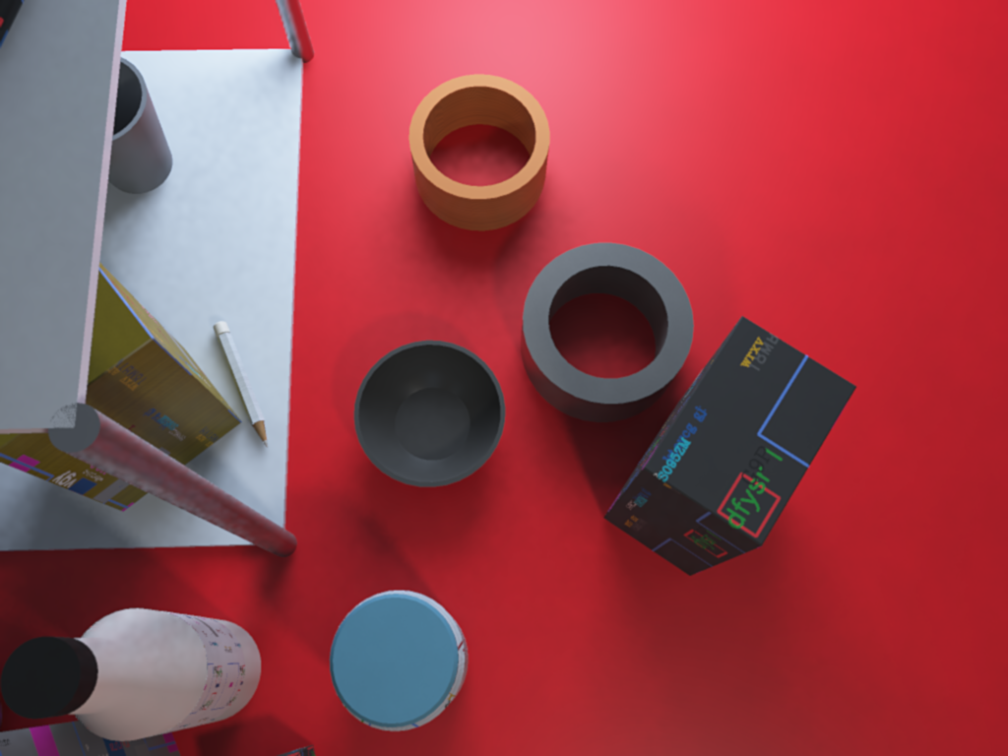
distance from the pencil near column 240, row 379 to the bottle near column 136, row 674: 0.243 metres
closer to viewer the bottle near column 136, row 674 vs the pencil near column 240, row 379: the bottle
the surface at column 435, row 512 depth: 0.611 metres
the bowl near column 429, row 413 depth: 0.625 metres
